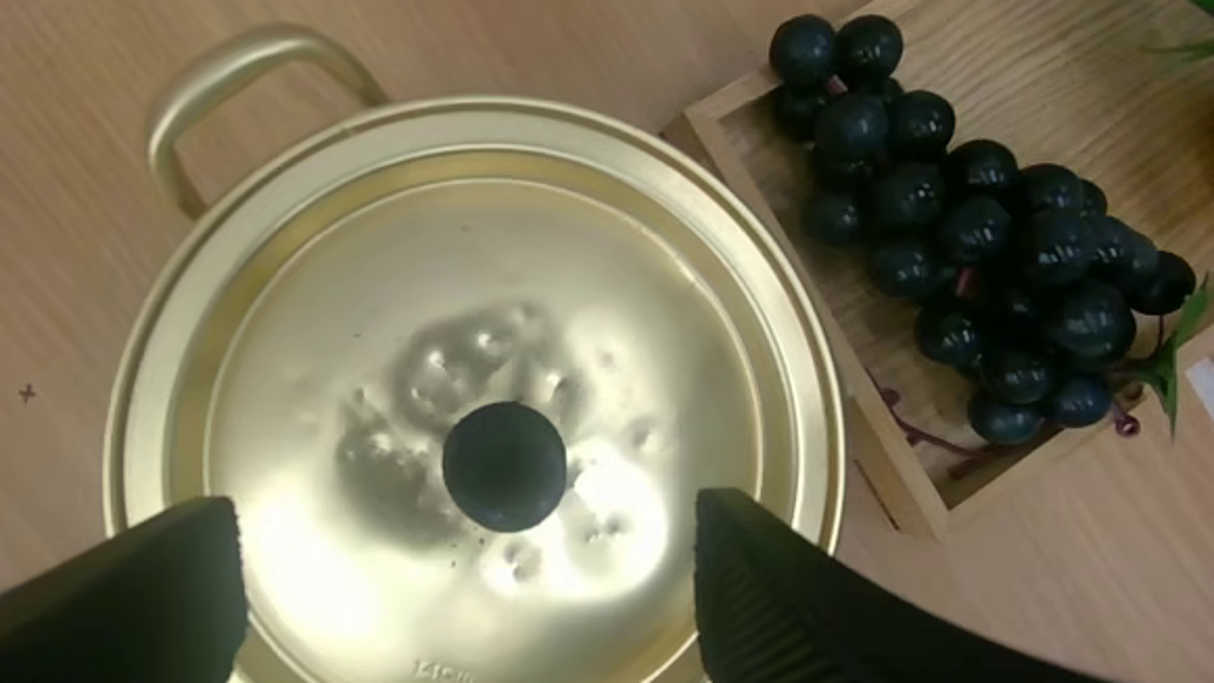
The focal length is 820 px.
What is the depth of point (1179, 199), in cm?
29.4
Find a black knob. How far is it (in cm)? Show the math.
Pixel: (504, 464)
Edges: (504, 402), (504, 531)
Size in the image = 531 - 402 = 129 px
Physical size ≈ 2.6 cm
Depth = focal length · physical size / size in the image = 820 · 2.6 / 129 = 16.5 cm
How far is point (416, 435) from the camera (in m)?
0.185
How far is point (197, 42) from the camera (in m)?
0.253
